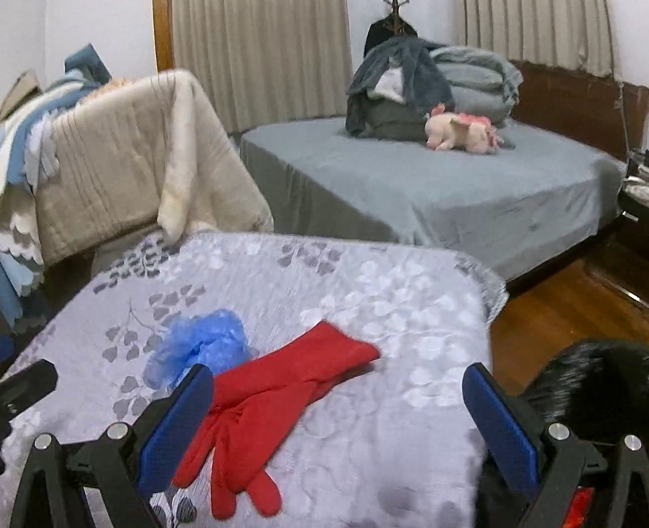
Please tell me whether point (458, 109) or point (556, 316) is farther from the camera.
Answer: Point (458, 109)
Now determine: point (544, 237) or point (407, 373), which is farther from the camera?
Answer: Point (544, 237)
hey which is further back, point (132, 217) or point (565, 406)
Answer: Point (132, 217)
What's the range from the camera to point (359, 231)? (Unit: cm)
Answer: 71.1 cm
Now find how far point (359, 231) is from point (556, 316). (Unit: cm)
Answer: 82.5 cm
Work out how far point (132, 217) is from point (565, 406). (Unit: cm)
Answer: 68.3 cm
